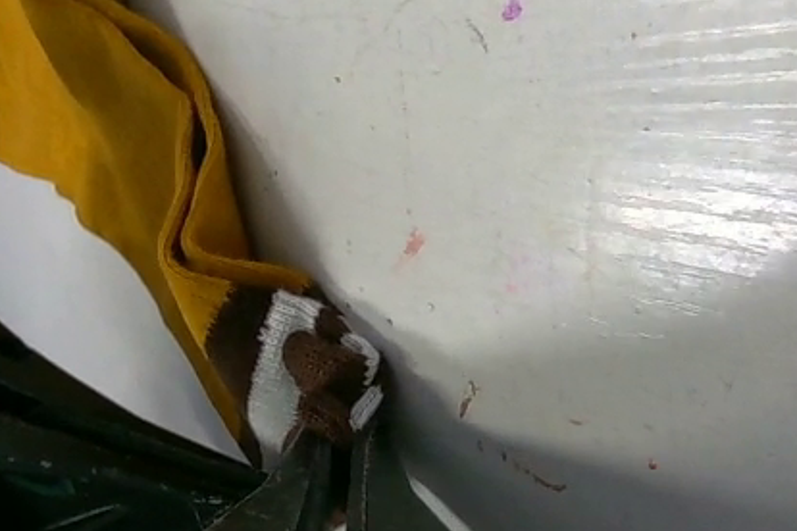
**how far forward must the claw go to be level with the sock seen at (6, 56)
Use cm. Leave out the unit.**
15.4

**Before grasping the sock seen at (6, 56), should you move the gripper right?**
nope

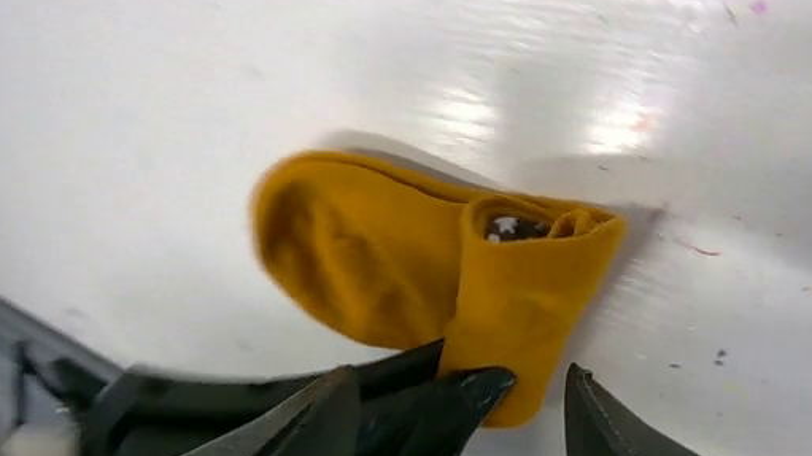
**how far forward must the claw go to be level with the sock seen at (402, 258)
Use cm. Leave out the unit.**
9.1

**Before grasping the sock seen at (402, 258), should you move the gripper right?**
nope

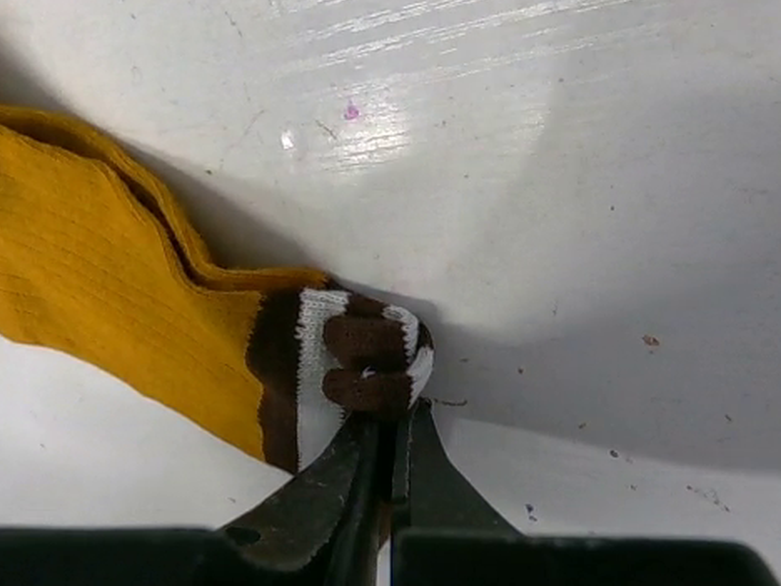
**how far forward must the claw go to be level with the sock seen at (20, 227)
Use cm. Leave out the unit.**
4.6

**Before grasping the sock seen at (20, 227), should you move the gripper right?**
nope

